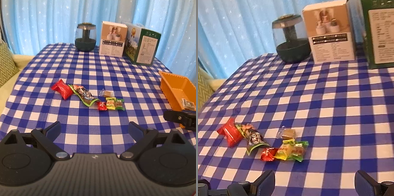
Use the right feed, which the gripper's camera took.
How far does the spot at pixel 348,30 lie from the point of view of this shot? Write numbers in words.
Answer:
Fifty-five centimetres.
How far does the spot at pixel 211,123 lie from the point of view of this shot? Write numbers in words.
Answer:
Fifty-two centimetres.
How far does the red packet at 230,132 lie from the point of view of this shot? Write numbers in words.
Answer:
Forty-one centimetres.
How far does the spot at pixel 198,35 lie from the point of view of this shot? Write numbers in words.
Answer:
One hundred thirty-two centimetres.
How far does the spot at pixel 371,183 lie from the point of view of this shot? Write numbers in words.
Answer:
Nine centimetres.
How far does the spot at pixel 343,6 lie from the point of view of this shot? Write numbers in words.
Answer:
Fifty-one centimetres.
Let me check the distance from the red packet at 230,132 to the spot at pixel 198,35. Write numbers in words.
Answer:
One hundred twenty-three centimetres.
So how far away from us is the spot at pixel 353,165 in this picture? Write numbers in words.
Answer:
Twenty-eight centimetres.
